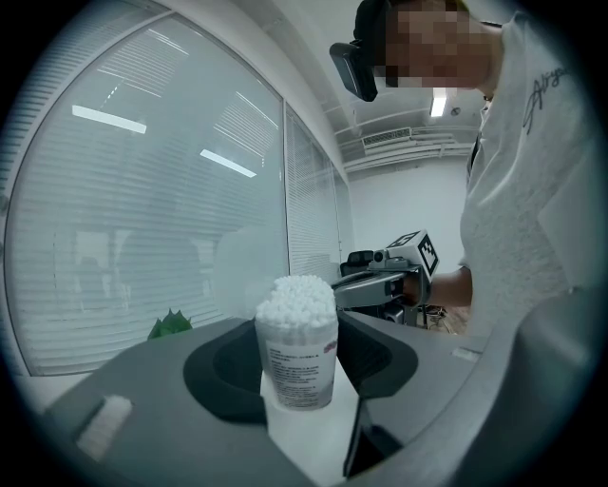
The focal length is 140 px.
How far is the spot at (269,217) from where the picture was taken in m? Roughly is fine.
It's roughly 0.7 m from the lens.
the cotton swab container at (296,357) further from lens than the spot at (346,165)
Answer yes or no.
No.
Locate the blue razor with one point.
I can't answer that: there isn't a blue razor in the photo.
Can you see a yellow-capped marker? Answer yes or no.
No.
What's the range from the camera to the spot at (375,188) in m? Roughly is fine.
It's about 2.6 m away.
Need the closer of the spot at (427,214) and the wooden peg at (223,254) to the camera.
This image doesn't seem to have a wooden peg in it.
